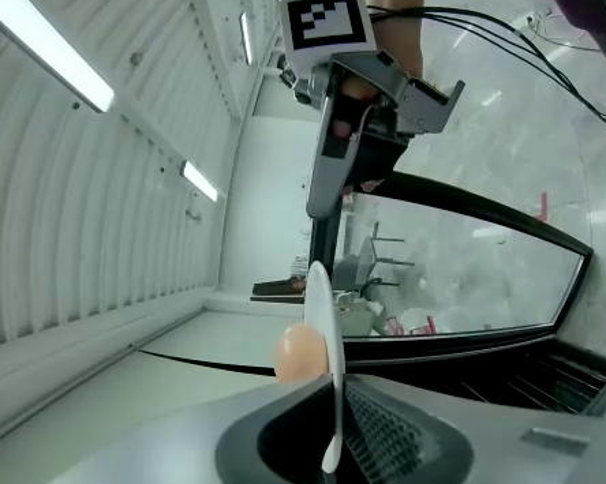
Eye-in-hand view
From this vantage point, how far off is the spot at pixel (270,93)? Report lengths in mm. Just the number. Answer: 5376
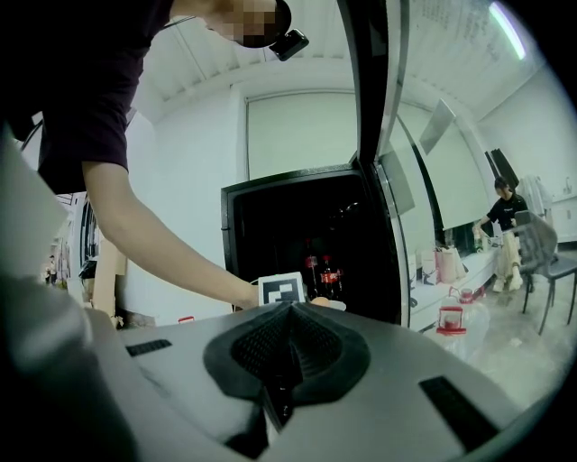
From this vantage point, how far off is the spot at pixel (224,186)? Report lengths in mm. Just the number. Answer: 836
